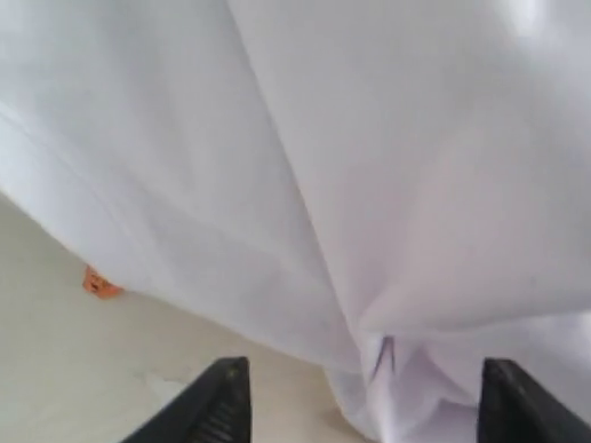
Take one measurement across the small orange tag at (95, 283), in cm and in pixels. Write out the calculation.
Actual span ≈ 1.6 cm
Edge pixels: (84, 276), (115, 297)
Span in the image = √((115 - 84)² + (297 - 276)²) = 37 px
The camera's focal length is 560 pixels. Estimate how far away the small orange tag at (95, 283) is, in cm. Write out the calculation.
Depth = focal length · actual span / span in the image = 560 · 1.6 / 37 = 24.2 cm
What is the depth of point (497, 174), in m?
0.20
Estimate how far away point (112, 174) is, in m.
0.22
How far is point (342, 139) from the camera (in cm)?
20.7
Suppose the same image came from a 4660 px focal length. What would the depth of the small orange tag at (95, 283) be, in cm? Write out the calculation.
Depth = focal length · actual span / span in the image = 4660 · 1.6 / 37 = 201.5 cm
